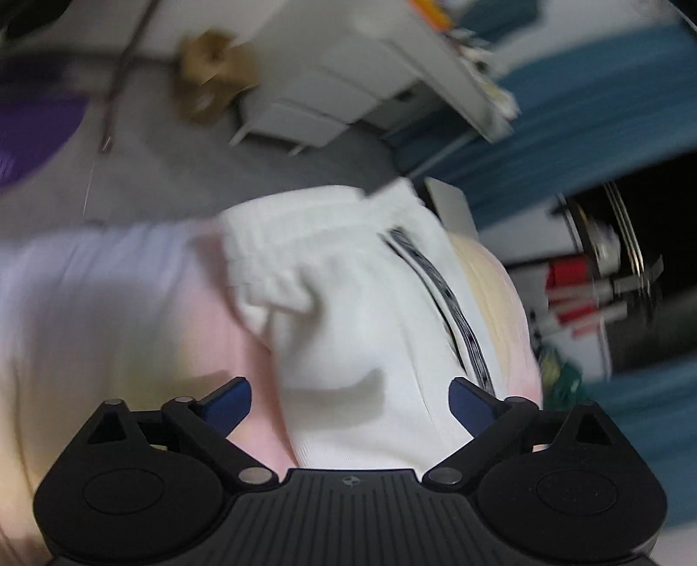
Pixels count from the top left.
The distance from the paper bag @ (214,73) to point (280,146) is 0.5m.
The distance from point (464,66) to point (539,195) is 1.0m.
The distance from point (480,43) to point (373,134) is 1.0m.
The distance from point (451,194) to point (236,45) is 1.1m.
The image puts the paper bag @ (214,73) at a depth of 0.8m.
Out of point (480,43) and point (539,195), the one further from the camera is point (539,195).
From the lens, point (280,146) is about 1.3m away.
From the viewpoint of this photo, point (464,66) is 0.9m away.
